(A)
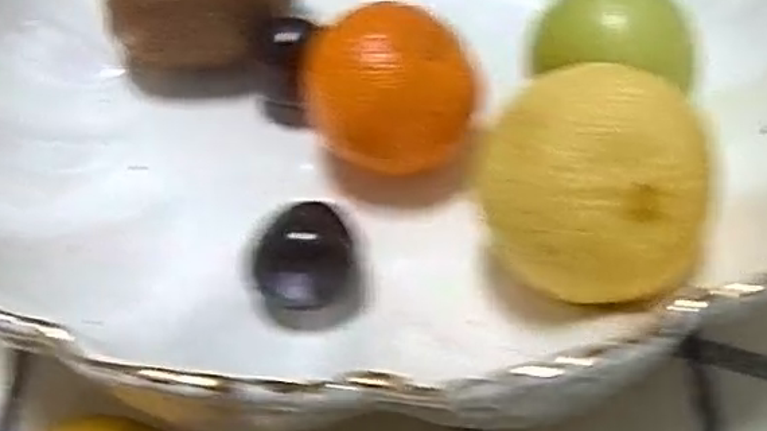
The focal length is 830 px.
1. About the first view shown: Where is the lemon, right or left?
right
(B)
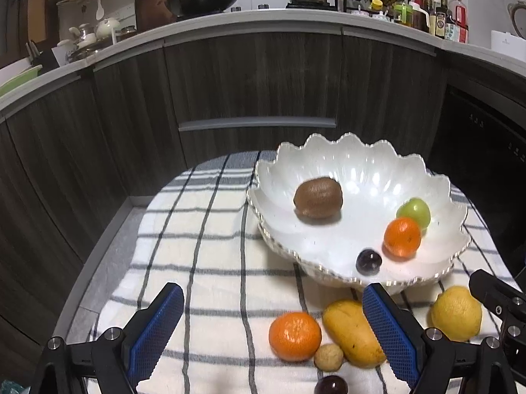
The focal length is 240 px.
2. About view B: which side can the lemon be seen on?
right
